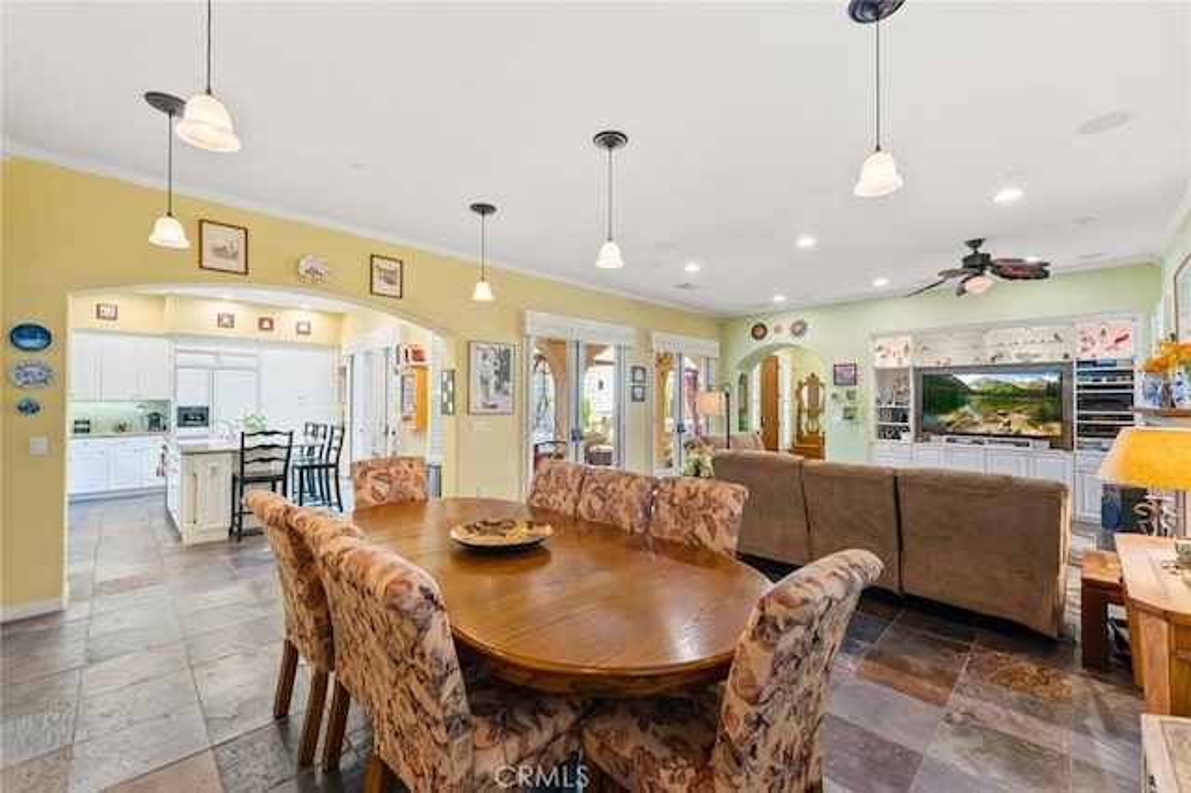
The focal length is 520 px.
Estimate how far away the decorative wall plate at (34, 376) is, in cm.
320.7
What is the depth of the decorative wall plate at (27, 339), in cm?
319.1
